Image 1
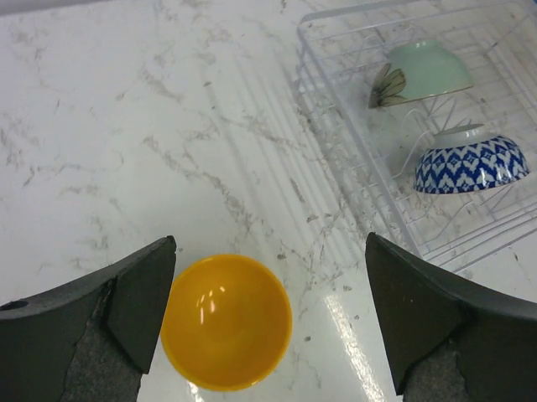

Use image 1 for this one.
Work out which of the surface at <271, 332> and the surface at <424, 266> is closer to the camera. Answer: The surface at <424, 266> is nearer.
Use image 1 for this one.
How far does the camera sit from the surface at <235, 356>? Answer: Roughly 29.3 cm from the viewpoint.
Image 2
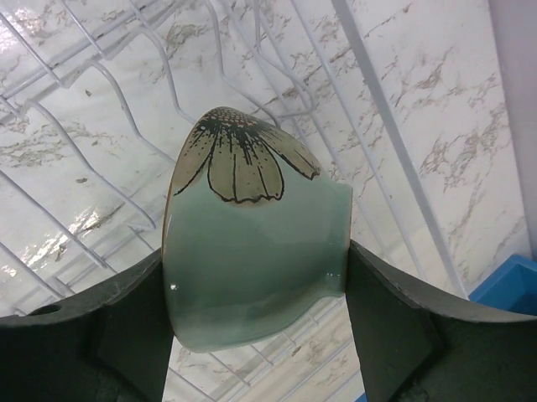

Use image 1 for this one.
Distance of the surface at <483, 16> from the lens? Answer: Depth: 58.6 cm.
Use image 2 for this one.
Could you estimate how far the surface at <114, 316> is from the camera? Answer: The surface at <114, 316> sits about 8.0 cm away.
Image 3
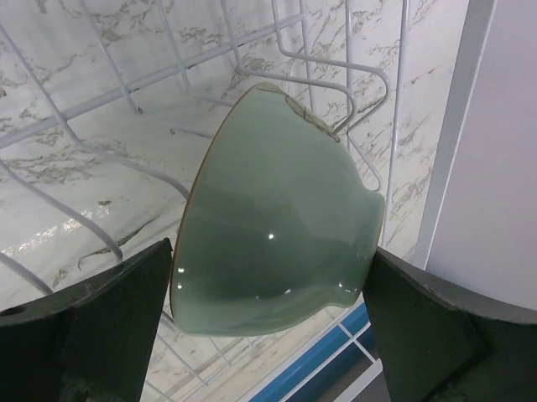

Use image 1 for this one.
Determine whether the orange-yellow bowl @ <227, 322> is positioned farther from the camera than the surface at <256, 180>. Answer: Nope
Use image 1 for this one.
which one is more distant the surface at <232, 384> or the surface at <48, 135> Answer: I think the surface at <48, 135>.
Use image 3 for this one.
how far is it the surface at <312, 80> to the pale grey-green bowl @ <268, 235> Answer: Around 17.1 cm, point to point.
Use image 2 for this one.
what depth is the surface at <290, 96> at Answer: The surface at <290, 96> sits about 26.6 cm away.
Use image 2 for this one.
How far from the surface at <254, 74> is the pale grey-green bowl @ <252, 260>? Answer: Approximately 18.0 cm.
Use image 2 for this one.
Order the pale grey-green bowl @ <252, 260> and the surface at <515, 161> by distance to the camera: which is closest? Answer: Going with the pale grey-green bowl @ <252, 260>.
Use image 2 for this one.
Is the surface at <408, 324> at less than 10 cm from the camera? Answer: Yep
